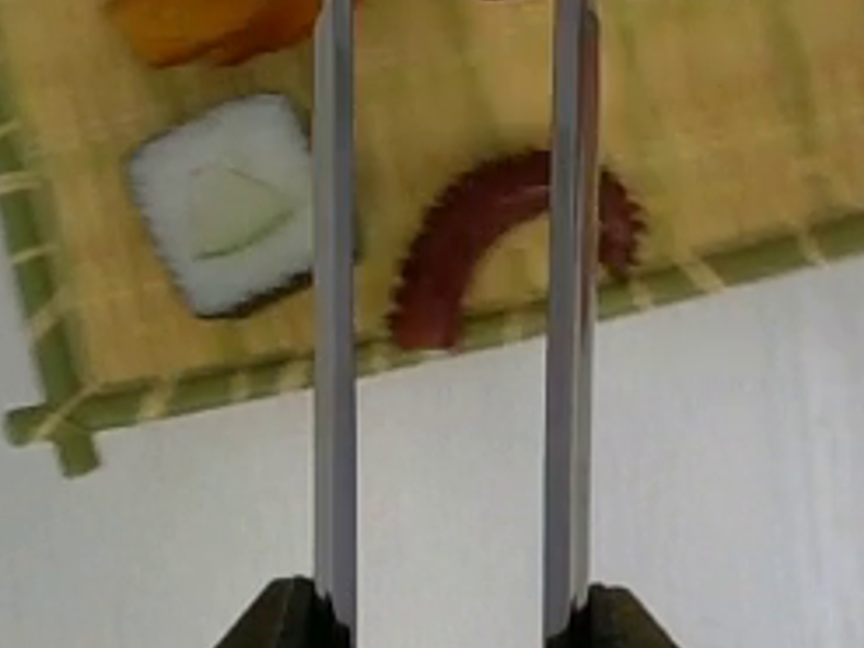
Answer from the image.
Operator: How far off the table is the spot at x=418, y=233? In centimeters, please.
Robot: 1.9 cm
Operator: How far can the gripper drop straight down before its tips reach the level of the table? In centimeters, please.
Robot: 17.9 cm
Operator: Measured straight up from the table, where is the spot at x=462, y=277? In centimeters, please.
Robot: 1.9 cm
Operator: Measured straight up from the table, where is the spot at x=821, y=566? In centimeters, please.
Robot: 0.0 cm
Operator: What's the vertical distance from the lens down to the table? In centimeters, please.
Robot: 32.1 cm
